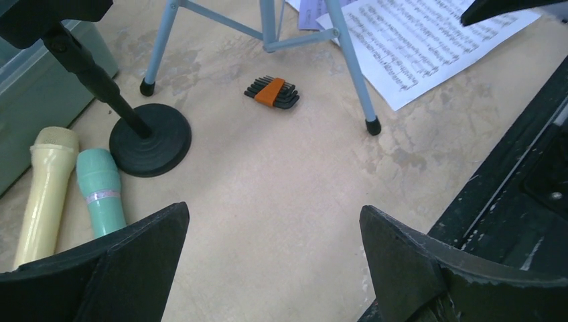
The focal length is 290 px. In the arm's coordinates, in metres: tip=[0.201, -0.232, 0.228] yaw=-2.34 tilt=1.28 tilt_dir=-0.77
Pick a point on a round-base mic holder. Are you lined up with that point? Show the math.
Round-base mic holder: at (147, 157)
Where the gripper would land if lowered straight down: (282, 261)
Gap right in the image ≈ -0.179 m
Gap up in the image ≈ 0.126 m
Image right, in the arm's axes = (cos(yaw), sin(yaw)) = (cos(-2.34), sin(-2.34)) = (-0.696, -0.718)
Image up, in the arm's axes = (-sin(yaw), cos(yaw)) = (0.718, -0.696)
Move = gap right × image right + gap up × image up = -0.179 × (-0.696, -0.718) + 0.126 × (0.718, -0.696) = (0.215, 0.041) m
New position = tip + move = (0.201, -0.232) + (0.215, 0.041) = (0.416, -0.191) m
Length of the move = √(0.215² + 0.041²) = 0.219 m
Lined up (within 0.02 m)? 0.219 ≥ 0.02, so no
